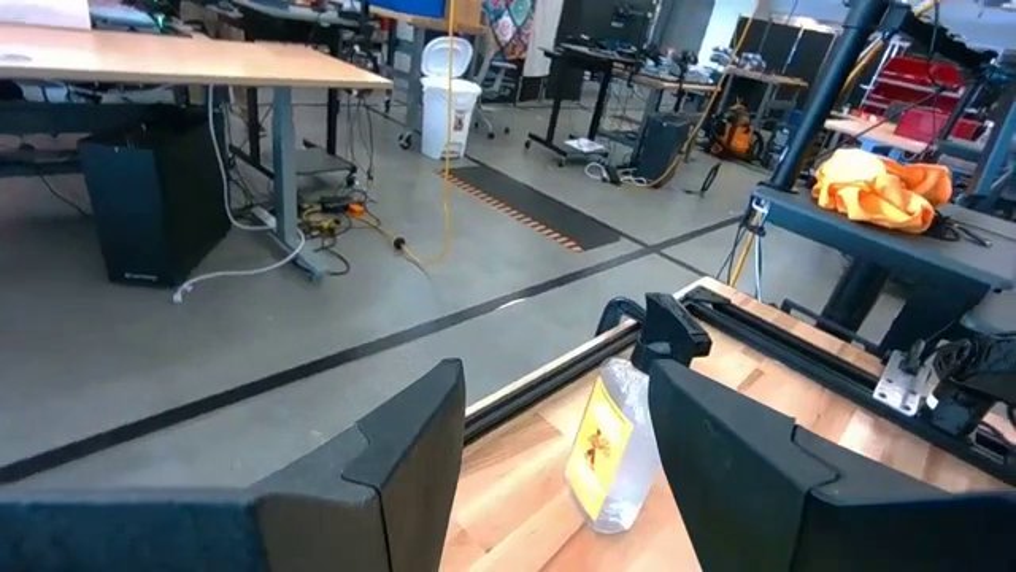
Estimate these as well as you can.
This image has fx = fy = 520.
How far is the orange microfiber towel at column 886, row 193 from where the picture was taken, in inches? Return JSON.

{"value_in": 38.5}

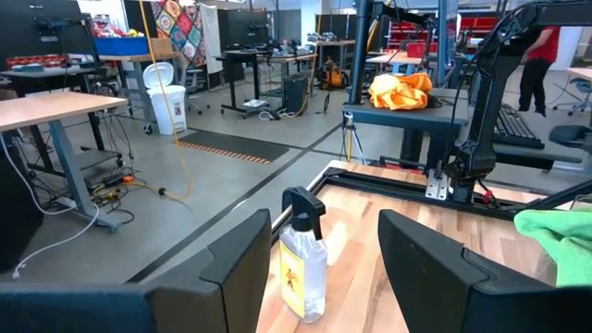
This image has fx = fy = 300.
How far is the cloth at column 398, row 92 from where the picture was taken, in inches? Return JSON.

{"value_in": 44.2}

